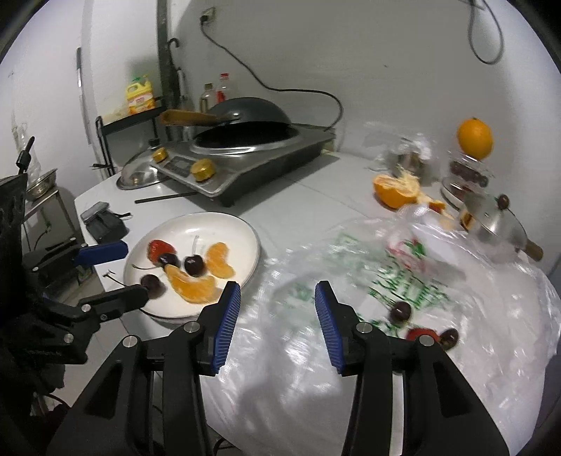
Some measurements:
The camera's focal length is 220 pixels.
What's the depth of the surface at (300,411) in this frame, in meters? Answer in JSON. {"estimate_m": 0.134}
For this image, determine the depth of the surface at (410,263). Report lengths in meters. Answer in JSON. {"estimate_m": 0.218}
What depth does the camera see the surface at (324,120) at, in meters? Answer in JSON. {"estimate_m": 0.623}
How much distance lies between the surface at (187,76) and the surface at (414,160), point to point, in meters? Answer in JSON. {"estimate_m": 1.080}
Which object lies further away from the lens, the surface at (187,76) or the surface at (246,385)? Answer in JSON. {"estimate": "surface at (187,76)"}
Please determine how far apart the surface at (324,120) and the surface at (410,263) are. Report lengths in meters. Answer in JSON. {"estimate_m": 0.563}
Can you tell how far the surface at (414,160) is from the camera, in meters? Answer in JSON. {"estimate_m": 0.413}
Where along the depth axis is the surface at (173,154), counting from the camera, in meters? Answer in JSON. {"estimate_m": 0.462}
